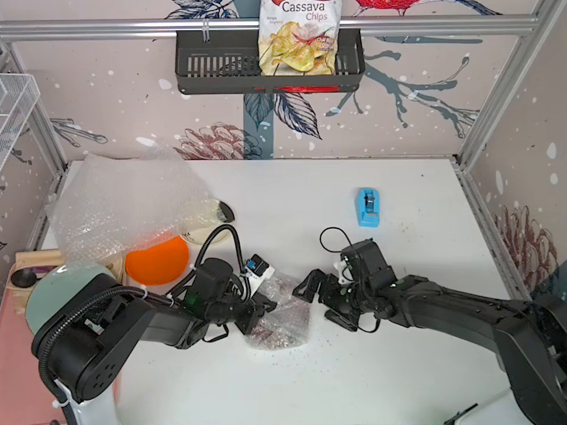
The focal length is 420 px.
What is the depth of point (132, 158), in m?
1.213
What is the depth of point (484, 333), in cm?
51.6
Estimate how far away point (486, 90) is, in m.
1.093
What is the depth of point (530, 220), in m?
1.009
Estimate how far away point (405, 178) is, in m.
1.189
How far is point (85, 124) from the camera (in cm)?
117.5
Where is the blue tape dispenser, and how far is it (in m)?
(369, 204), 1.080 m
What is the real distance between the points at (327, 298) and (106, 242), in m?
0.516
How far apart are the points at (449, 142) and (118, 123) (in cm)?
94.0
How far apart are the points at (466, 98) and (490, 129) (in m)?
0.120
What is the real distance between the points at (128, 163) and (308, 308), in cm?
64.2
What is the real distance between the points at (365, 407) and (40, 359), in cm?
62.9
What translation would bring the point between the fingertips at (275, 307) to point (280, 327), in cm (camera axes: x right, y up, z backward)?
0.6, -2.5, 5.8
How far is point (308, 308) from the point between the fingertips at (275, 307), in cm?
7.4
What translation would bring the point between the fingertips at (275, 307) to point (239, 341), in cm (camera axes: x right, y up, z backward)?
-7.5, -6.9, 1.6
